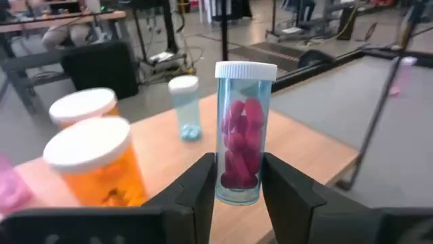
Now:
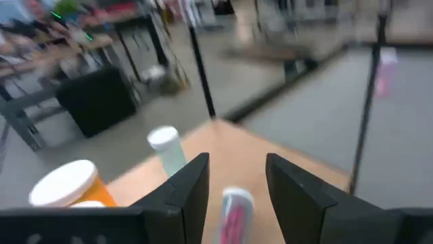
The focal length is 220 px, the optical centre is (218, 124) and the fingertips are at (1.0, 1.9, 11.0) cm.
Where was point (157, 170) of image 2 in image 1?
[165, 123]
